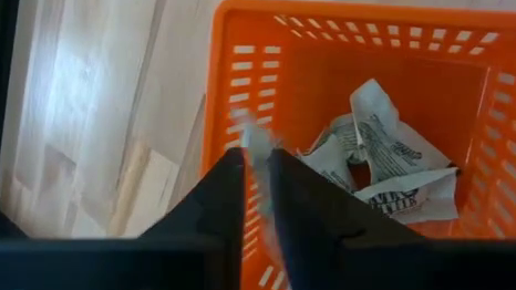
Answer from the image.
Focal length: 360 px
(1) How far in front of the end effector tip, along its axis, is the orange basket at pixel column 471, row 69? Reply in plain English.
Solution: The approach-axis offset between the TCP and the orange basket at pixel column 471, row 69 is 46mm.
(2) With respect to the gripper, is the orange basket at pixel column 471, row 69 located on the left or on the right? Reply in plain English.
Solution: For alignment with the orange basket at pixel column 471, row 69, the direction of travel is right.
